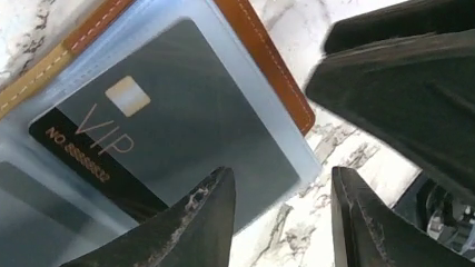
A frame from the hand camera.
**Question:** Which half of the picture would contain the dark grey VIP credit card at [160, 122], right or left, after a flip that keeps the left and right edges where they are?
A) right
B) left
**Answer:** B

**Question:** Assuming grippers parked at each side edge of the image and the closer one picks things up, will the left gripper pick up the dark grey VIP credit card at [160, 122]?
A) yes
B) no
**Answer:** A

